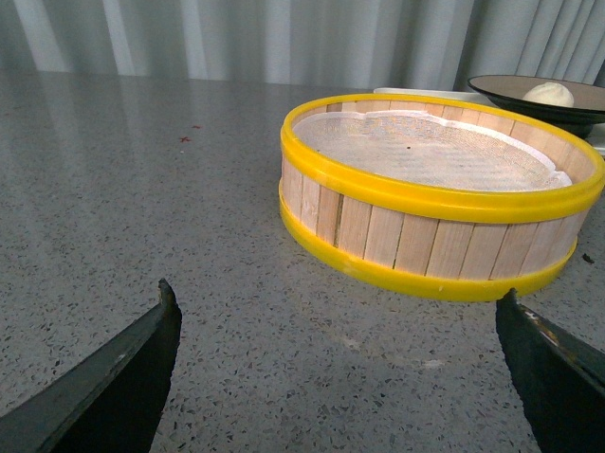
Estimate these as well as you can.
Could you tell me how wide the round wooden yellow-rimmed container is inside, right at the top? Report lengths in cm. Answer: About 21.3 cm.
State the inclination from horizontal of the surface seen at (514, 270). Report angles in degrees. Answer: About 89°.
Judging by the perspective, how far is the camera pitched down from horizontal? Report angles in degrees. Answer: About 31°.
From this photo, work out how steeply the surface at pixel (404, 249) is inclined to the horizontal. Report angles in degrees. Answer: About 89°.
